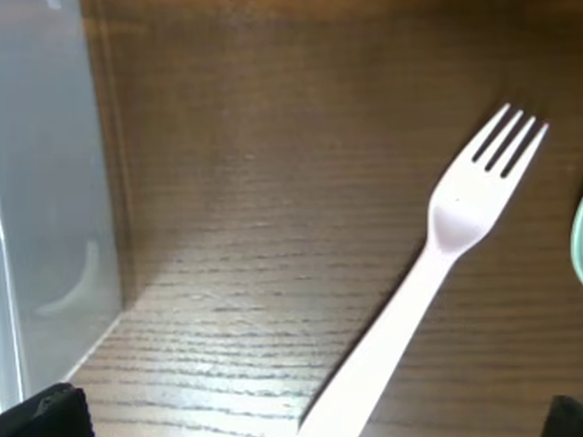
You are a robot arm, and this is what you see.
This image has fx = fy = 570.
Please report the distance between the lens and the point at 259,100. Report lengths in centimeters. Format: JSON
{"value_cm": 21.7}

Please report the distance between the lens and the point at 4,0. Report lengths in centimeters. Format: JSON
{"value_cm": 21.9}

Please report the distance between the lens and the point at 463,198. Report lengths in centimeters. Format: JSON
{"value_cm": 21.0}

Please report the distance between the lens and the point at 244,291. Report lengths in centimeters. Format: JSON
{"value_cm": 22.9}

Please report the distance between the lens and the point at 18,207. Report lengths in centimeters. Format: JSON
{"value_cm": 23.1}

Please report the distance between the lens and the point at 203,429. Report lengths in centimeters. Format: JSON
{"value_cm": 24.0}

